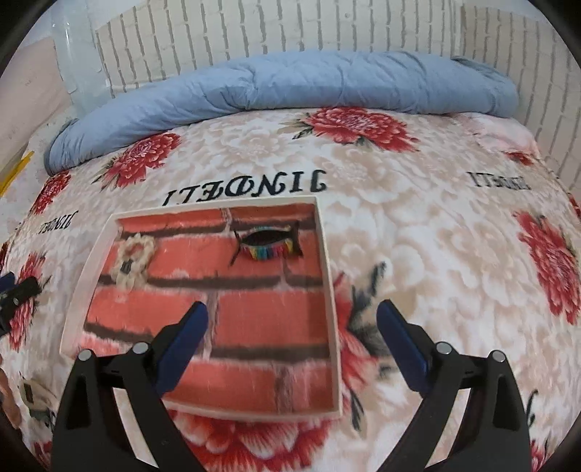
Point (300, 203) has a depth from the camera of 28 centimetres.
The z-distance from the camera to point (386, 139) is 42 centimetres.
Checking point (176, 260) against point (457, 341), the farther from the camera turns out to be point (176, 260).
